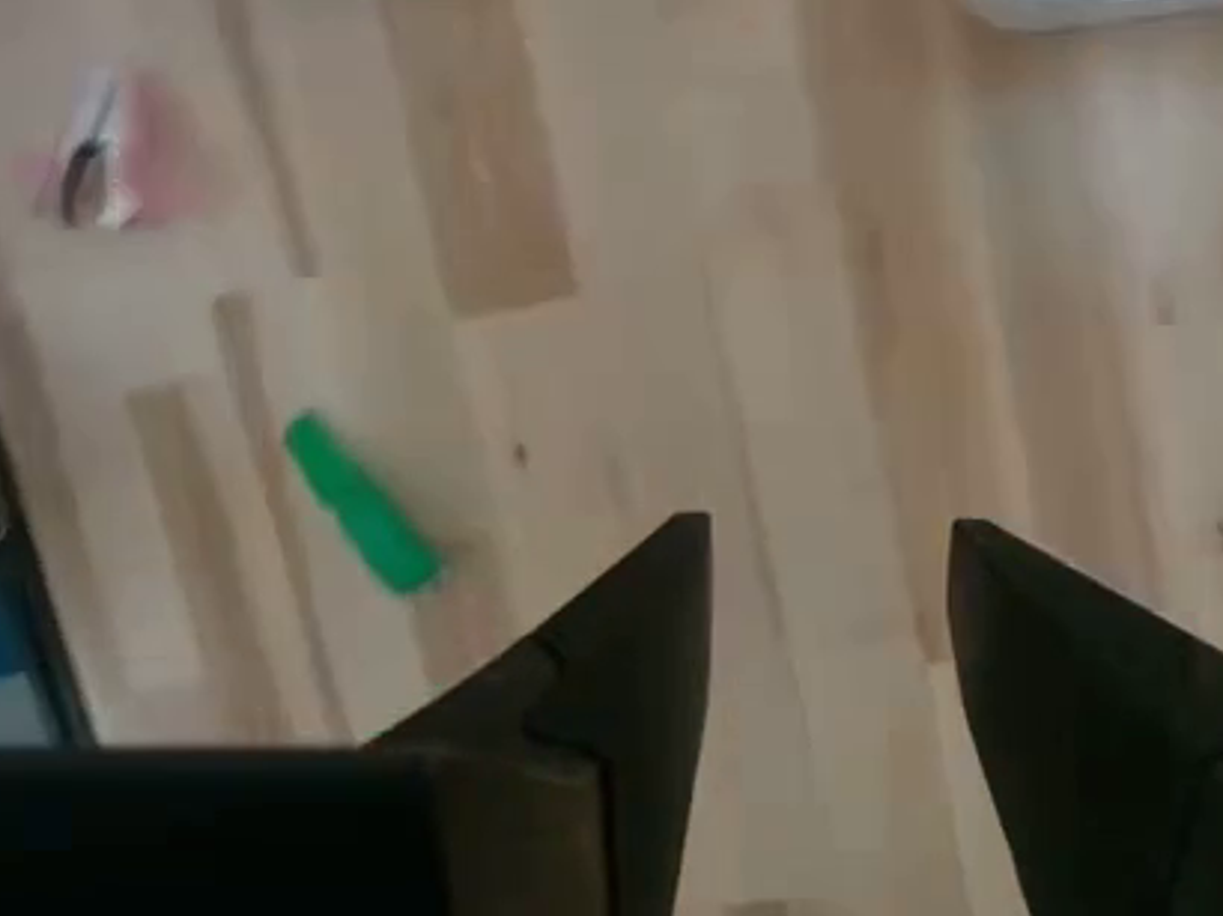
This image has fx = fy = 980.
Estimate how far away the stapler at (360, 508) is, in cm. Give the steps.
Actual span ≈ 7.6 cm
Edge pixels: (290, 425), (427, 587)
Apparent span = sqrt((427 - 290)^2 + (587 - 425)^2) = 212 px
Depth = focal length * actual span / apparent span = 980 * 7.6 / 212 = 35.1 cm
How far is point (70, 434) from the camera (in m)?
0.358
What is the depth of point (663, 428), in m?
0.330
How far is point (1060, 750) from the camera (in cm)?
7.6
